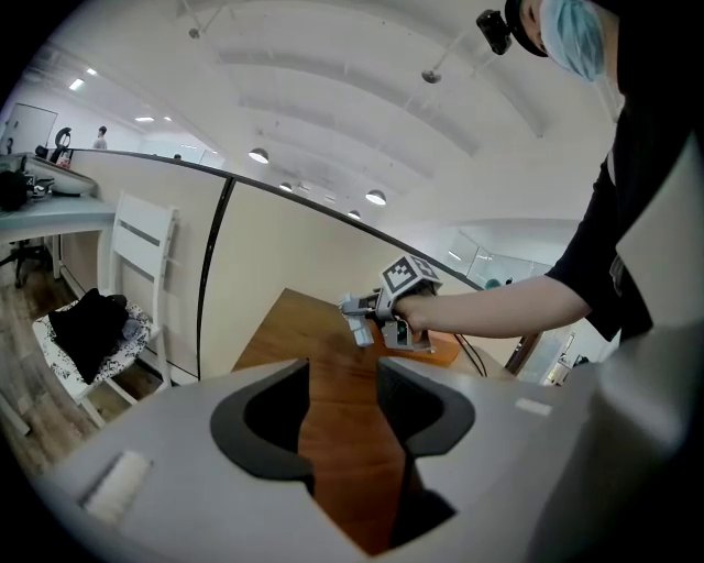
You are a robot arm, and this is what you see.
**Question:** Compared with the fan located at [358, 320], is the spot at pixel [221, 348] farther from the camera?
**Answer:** Yes

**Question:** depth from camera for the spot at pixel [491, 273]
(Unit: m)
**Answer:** Close to 3.626 m.

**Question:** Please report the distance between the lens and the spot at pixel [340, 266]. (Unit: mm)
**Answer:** Somewhere near 516 mm.

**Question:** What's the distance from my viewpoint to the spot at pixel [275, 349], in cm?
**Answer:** Around 24.6 cm.

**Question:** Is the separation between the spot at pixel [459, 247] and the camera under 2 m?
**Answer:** No

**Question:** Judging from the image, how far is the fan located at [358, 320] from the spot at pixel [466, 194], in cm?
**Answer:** It's about 353.6 cm.

